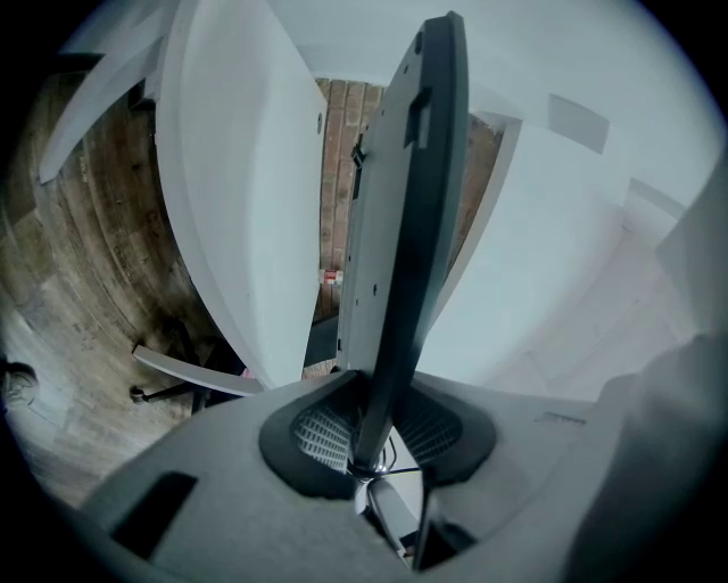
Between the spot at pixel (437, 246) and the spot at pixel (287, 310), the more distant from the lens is the spot at pixel (287, 310).
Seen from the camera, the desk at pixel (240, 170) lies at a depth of 0.16 meters.
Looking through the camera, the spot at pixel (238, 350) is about 0.25 meters away.
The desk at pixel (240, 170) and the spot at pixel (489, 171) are 0.96 meters apart.
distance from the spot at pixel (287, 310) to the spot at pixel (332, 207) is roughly 0.50 meters
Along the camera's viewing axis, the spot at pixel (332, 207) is 0.70 meters out.
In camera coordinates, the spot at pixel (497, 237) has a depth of 0.65 meters.
